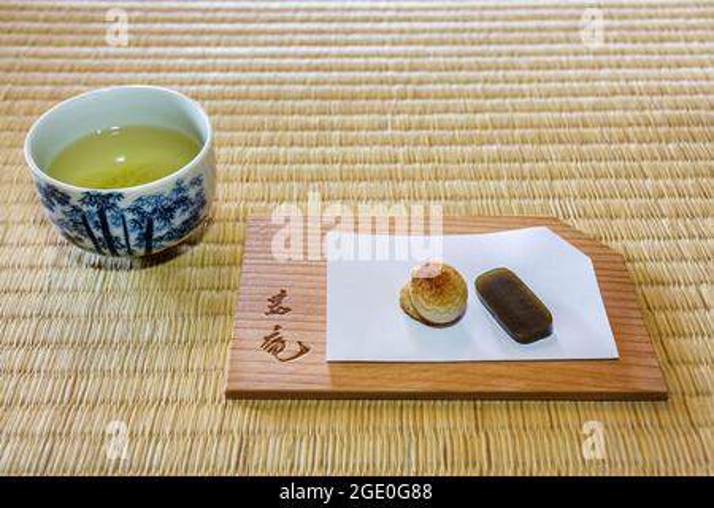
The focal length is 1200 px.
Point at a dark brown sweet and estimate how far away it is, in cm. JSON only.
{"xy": [514, 305], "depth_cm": 59.5}
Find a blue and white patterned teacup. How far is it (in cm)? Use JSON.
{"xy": [126, 205], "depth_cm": 59.2}
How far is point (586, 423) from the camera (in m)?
0.575
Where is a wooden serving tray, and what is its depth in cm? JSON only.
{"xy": [308, 375], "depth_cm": 58.1}
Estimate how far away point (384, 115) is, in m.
0.759
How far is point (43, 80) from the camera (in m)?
0.786
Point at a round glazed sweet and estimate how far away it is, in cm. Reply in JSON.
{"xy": [437, 294], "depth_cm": 59.1}
